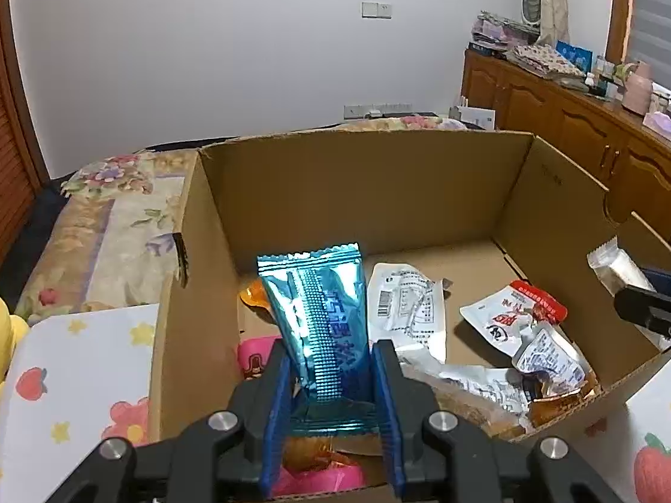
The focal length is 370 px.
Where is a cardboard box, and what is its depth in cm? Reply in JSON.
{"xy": [476, 209], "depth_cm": 34.8}
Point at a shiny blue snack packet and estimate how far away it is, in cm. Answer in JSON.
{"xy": [316, 290], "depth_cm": 12.1}
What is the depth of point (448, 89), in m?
2.07
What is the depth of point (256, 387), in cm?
9.6
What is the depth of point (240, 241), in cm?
30.9
